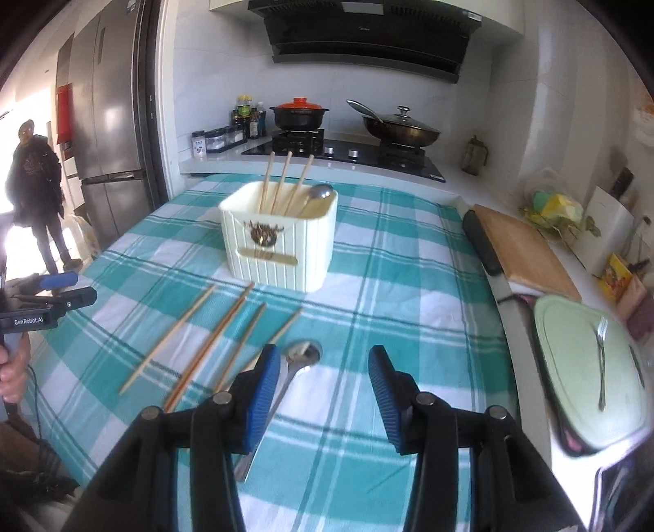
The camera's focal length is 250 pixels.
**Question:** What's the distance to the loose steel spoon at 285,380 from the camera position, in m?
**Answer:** It's roughly 0.275 m from the lens.

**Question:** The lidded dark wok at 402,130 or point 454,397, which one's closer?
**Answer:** I'd say point 454,397.

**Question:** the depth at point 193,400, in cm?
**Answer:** I'd say 24.0 cm.

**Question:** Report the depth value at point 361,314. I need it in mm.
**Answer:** 359 mm, roughly.

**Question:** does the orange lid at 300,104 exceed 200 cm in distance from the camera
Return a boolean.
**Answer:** False

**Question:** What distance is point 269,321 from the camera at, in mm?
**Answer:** About 339 mm from the camera.

